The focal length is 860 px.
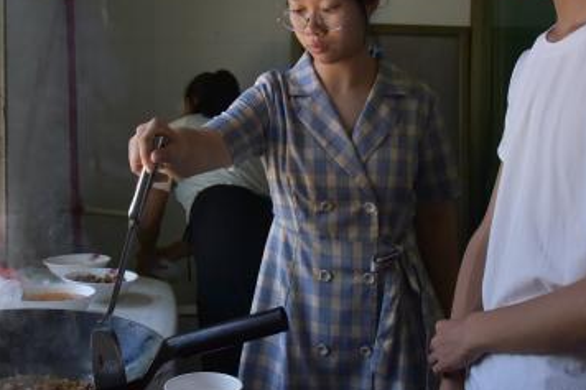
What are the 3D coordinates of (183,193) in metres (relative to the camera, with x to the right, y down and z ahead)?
(-0.46, -0.01, 3.60)

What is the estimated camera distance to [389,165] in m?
1.92

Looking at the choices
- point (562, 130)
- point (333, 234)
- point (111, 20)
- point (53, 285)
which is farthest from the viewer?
point (111, 20)

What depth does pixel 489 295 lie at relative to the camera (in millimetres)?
1250

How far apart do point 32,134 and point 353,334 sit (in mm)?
2051

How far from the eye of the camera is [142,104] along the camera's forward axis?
13.9 feet

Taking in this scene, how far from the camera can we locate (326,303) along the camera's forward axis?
6.10ft

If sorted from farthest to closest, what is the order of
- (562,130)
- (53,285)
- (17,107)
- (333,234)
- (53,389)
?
(17,107), (53,285), (333,234), (53,389), (562,130)

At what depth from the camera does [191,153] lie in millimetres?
1629

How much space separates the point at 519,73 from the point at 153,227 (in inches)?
108

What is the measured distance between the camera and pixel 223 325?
132 cm

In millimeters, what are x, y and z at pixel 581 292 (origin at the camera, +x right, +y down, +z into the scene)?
(349, 116, 1056)

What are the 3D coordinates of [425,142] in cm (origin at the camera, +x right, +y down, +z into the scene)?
(31, -12, 202)

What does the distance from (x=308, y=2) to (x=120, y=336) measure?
34.0 inches

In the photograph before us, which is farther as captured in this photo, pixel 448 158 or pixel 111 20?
pixel 111 20

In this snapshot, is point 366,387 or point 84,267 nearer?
point 366,387

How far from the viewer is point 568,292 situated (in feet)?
3.52

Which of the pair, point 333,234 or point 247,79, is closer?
point 333,234

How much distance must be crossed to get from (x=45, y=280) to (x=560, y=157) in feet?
6.30

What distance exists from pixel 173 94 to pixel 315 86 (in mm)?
2429

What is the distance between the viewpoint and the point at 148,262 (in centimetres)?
402

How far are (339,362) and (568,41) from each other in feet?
3.17

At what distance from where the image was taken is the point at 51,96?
3.83 meters
